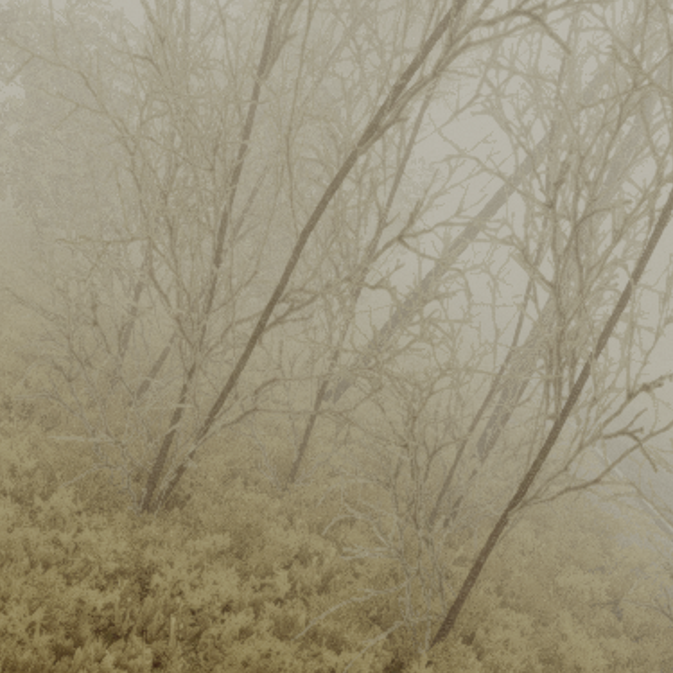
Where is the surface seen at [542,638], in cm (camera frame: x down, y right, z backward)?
(385, 264, -671)

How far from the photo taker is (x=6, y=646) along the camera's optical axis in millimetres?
4428

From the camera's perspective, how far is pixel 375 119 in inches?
197

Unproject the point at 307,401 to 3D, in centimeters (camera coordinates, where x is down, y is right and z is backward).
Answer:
(133, -51, -1138)

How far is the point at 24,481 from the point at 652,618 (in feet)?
28.0

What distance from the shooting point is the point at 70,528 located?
6.00m

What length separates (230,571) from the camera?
6.13 meters

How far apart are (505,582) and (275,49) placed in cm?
716

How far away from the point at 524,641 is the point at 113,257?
7.28 m

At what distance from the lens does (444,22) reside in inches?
186

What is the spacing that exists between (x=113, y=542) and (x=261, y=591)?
5.94ft

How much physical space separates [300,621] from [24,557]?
2.72m

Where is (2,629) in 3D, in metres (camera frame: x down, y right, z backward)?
(2.33, -2.61, -4.56)

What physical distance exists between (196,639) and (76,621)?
1.12 meters

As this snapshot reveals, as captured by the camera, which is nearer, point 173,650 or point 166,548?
point 173,650

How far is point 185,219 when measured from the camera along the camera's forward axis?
349 inches

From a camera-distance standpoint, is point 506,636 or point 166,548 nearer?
point 166,548

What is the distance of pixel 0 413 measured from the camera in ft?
25.8

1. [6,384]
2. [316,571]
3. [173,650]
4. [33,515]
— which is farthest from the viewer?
[6,384]

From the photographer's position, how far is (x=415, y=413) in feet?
18.0

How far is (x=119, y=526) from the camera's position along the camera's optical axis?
5.79 meters

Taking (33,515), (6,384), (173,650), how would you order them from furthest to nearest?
1. (6,384)
2. (33,515)
3. (173,650)

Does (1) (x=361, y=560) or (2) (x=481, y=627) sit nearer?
(2) (x=481, y=627)
